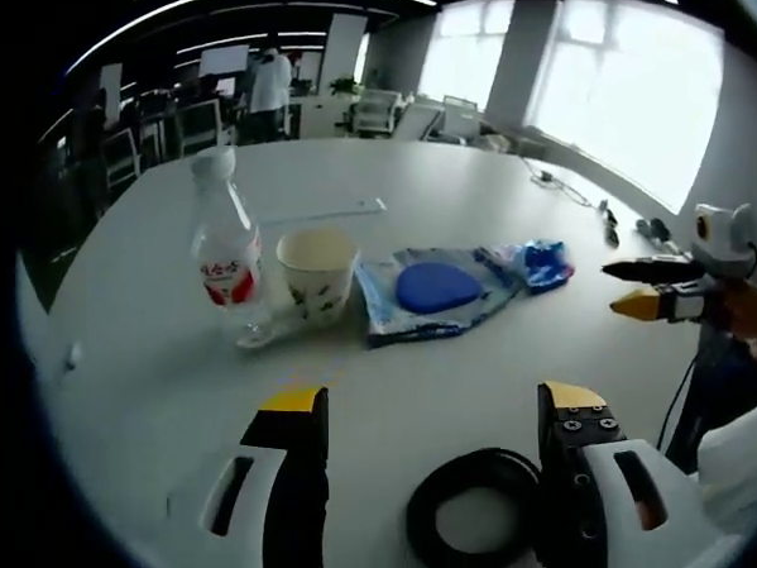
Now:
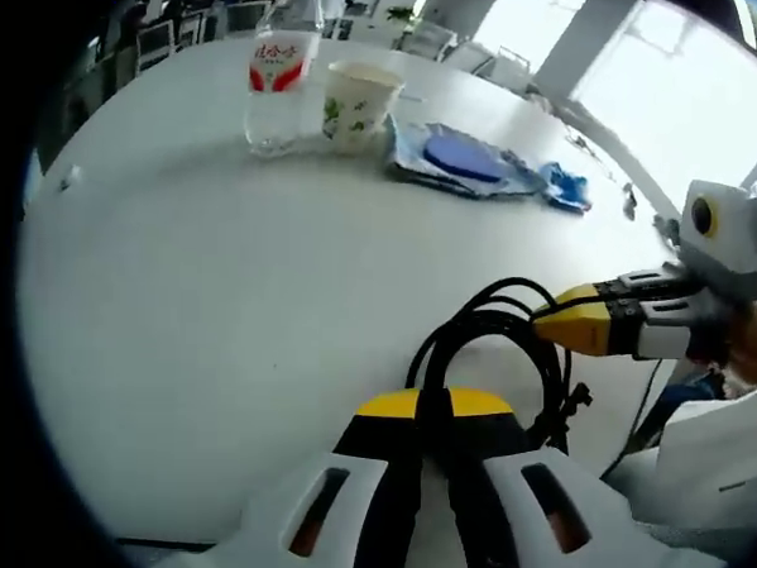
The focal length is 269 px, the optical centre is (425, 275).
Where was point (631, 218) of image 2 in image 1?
[614, 245]
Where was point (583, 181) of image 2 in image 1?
[560, 245]
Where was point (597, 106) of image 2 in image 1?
[550, 126]
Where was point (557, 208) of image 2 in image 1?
[540, 293]
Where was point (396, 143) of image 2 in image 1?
[368, 307]
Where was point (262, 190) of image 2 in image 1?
[263, 393]
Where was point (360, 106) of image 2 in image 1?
[323, 292]
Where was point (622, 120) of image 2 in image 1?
[578, 131]
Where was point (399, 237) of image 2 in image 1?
[397, 412]
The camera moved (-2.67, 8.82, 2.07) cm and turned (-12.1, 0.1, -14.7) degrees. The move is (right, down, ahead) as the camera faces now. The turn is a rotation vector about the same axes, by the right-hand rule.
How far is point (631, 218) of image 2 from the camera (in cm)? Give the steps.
Same point in image 1: (614, 245)
Lens distortion: too large to triangulate
Estimated depth ≈ 60.8 cm
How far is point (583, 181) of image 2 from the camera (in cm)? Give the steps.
Same point in image 1: (560, 245)
Lens distortion: too large to triangulate
Estimated depth ≈ 39.9 cm
